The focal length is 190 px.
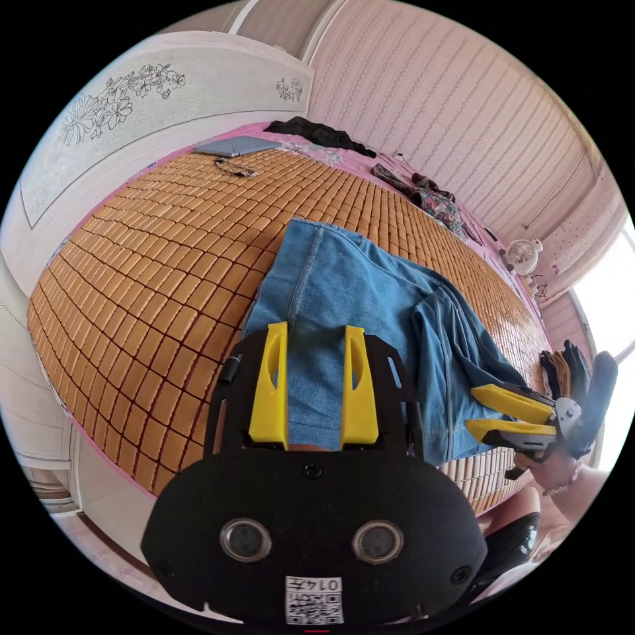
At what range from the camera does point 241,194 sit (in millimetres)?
276

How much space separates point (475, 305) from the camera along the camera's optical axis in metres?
0.347

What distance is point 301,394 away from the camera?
0.152 meters

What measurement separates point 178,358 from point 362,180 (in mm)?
644

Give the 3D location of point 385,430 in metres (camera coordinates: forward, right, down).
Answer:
(0.062, 0.025, 0.040)

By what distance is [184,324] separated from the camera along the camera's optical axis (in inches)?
6.16

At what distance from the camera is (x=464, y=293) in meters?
0.347

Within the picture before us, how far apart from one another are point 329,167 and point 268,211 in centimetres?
38.2

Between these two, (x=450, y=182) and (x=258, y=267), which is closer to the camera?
(x=258, y=267)

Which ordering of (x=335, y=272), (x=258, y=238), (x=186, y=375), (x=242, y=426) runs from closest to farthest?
1. (x=242, y=426)
2. (x=186, y=375)
3. (x=335, y=272)
4. (x=258, y=238)

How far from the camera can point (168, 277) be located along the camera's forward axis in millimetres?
171

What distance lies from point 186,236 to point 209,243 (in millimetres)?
42

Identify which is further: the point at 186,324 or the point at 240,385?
the point at 186,324

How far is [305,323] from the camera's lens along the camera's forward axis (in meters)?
0.165

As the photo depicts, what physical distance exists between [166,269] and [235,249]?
9.1 centimetres

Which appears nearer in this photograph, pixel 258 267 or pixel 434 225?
pixel 258 267

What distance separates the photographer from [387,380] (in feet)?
0.272

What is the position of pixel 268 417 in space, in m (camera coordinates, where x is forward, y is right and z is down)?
(0.066, -0.020, 0.036)

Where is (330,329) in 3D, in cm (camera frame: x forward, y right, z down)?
(16.7, 0.9, 0.4)

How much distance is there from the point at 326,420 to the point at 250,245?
223 mm

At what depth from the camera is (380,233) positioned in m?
0.326

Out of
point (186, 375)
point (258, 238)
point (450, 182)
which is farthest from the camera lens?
point (450, 182)

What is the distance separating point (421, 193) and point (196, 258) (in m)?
0.668
